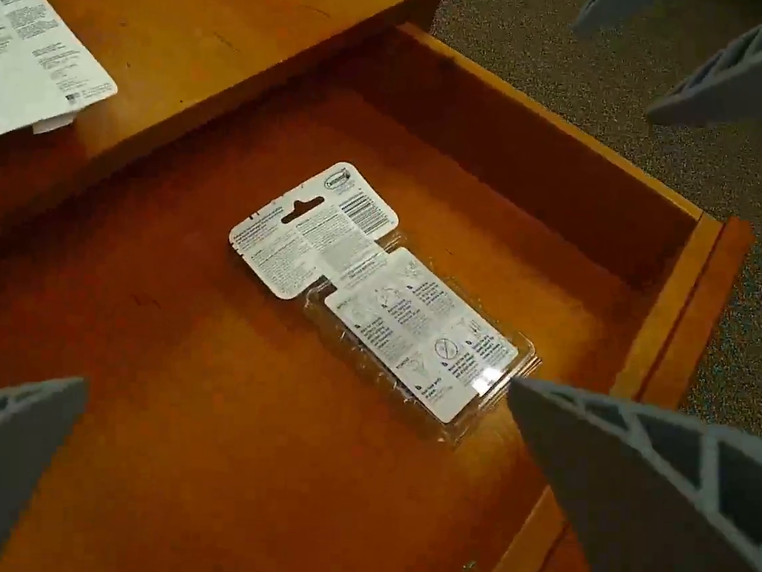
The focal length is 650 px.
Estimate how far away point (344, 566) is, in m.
0.297
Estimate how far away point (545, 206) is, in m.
0.464
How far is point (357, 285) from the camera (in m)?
0.371
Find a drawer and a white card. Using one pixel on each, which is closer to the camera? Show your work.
Drawer: at (247, 558), depth ≈ 29.2 cm
White card: at (408, 318), depth ≈ 36.1 cm
Depths: 29.2 < 36.1
Closer to the camera: drawer
